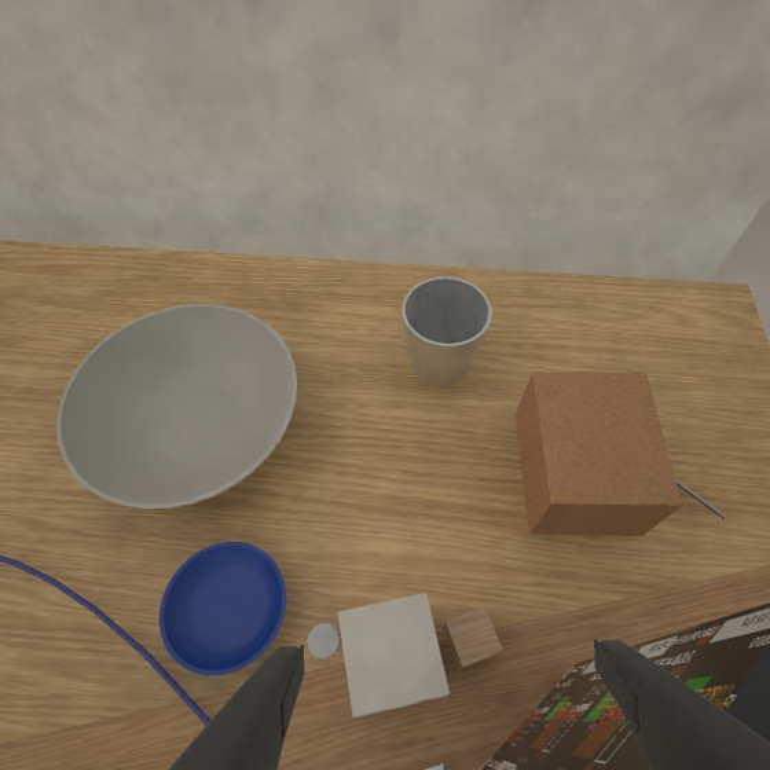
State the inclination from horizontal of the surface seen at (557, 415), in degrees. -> 0 degrees
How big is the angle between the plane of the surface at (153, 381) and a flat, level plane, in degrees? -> 34 degrees
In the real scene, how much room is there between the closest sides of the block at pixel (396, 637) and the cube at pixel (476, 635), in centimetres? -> 1.0 centimetres
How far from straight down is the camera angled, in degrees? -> 32 degrees
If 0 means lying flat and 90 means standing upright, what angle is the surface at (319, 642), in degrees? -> 0 degrees
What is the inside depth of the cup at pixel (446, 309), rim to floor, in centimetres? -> 7.0 centimetres
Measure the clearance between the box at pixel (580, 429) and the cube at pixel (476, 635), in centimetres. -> 6.7 centimetres
